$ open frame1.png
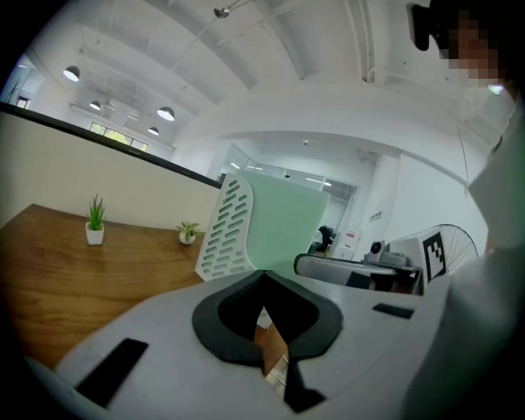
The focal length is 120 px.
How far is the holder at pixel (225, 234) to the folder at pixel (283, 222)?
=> 0.14 m
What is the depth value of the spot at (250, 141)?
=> 3.65 m
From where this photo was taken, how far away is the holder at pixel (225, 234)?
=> 0.29 m
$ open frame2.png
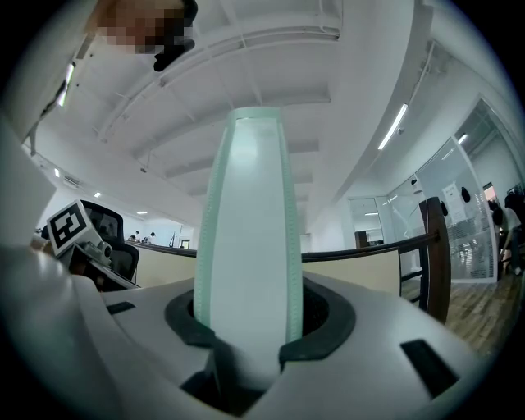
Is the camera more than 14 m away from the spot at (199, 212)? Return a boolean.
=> False
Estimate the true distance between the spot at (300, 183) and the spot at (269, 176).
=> 4.50 m
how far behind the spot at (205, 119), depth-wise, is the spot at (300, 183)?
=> 2.00 m
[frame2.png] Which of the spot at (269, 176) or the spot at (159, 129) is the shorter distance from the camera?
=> The spot at (269, 176)
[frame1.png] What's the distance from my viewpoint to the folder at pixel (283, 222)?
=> 0.24 m
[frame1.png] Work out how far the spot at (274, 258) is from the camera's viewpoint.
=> 0.24 m
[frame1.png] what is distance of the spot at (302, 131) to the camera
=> 1.49 m
